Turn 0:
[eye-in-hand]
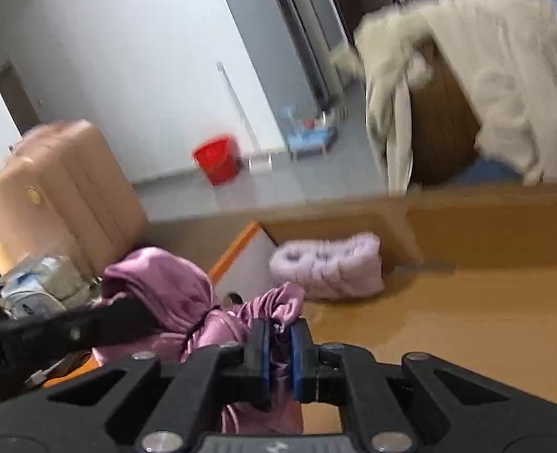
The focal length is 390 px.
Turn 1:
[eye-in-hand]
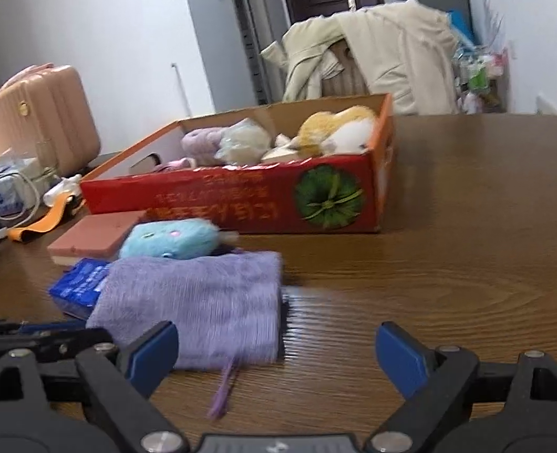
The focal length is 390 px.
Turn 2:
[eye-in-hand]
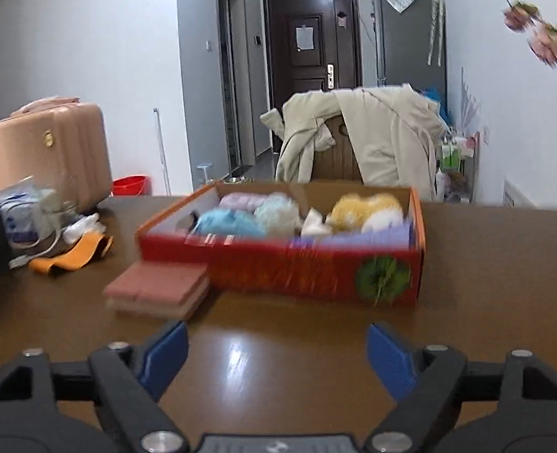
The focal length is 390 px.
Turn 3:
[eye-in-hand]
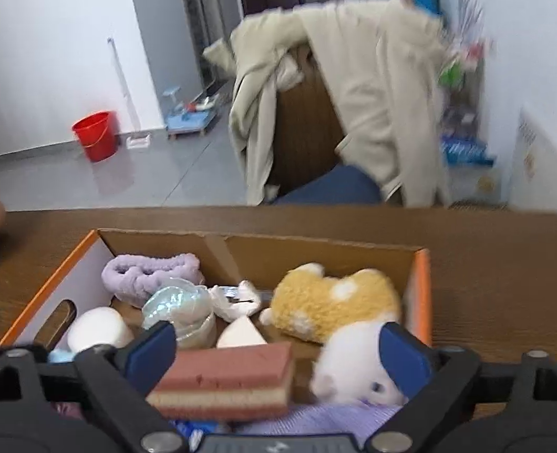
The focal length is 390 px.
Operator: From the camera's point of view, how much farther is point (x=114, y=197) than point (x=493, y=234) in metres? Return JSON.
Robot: {"value_m": 1.797}
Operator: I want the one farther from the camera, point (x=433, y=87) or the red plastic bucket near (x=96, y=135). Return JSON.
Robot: {"value": "red plastic bucket near (x=96, y=135)"}
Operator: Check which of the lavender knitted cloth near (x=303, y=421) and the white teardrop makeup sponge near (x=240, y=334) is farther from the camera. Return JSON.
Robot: {"value": "white teardrop makeup sponge"}
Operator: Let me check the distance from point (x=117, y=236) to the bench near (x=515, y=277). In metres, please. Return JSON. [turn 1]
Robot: {"value_m": 0.336}
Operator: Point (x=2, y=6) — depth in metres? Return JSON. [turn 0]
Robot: {"value_m": 2.904}
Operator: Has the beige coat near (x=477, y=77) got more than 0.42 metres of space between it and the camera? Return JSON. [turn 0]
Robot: {"value": true}
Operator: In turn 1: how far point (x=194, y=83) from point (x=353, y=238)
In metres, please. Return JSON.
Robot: {"value_m": 2.843}
